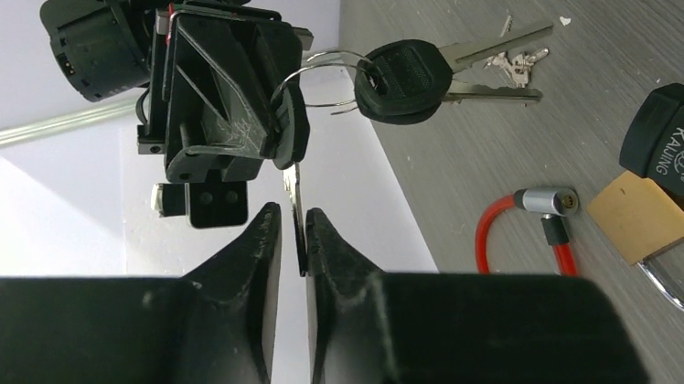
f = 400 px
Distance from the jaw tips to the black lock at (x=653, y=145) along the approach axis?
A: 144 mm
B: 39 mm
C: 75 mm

C: 75 mm

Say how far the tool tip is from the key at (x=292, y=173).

22 mm.

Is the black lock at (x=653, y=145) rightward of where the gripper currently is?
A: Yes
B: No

A: Yes

